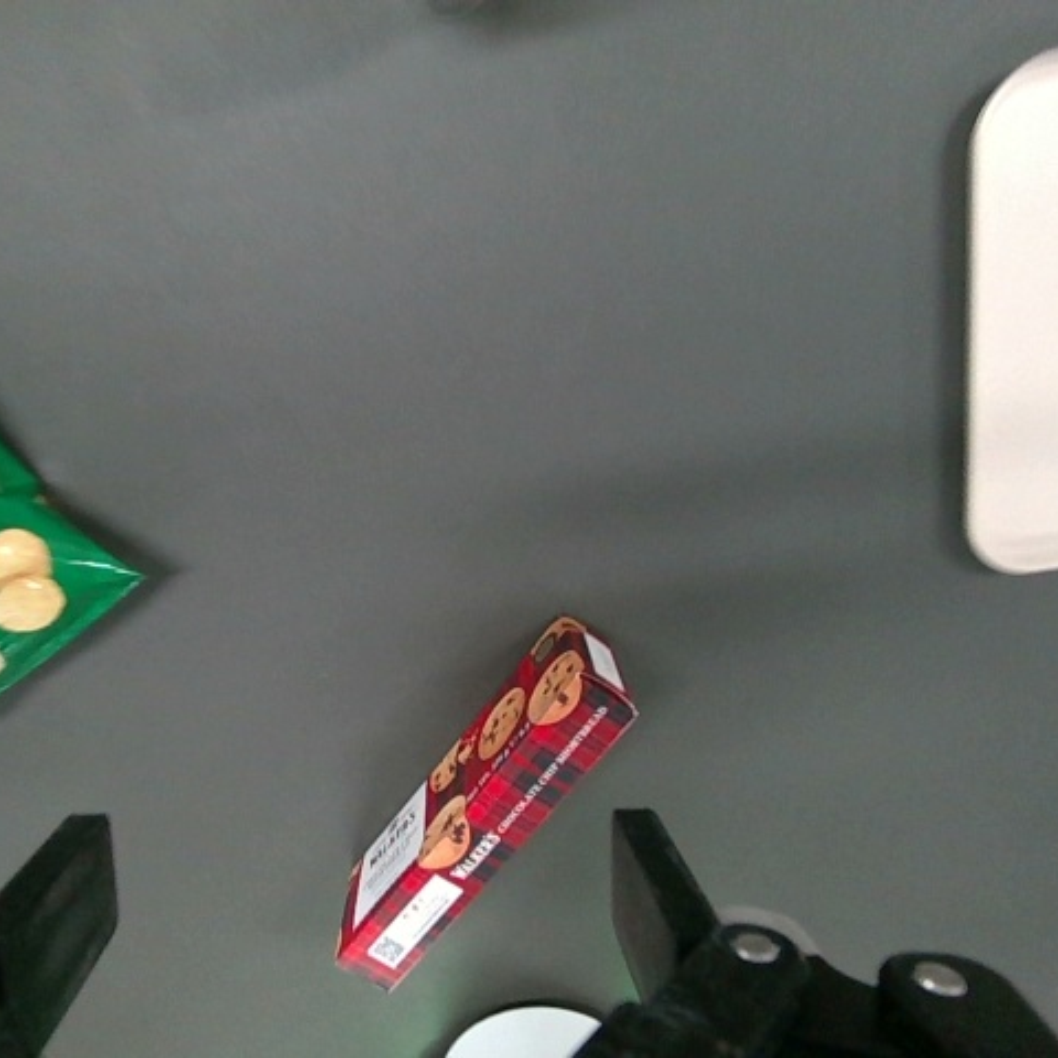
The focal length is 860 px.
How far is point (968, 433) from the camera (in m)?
0.469
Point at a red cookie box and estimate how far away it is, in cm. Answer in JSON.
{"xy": [490, 801], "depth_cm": 45.7}
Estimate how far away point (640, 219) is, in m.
0.445
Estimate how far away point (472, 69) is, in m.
0.428
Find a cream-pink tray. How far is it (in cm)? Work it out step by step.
Location: (1045, 331)
Endpoints: (1040, 56), (1040, 571)
Span in pixels = 571 - 56 = 515 px
True span ≈ 26.9 cm
Depth = focal length * true span / span in pixels = 860 * 26.9 / 515 = 44.9 cm
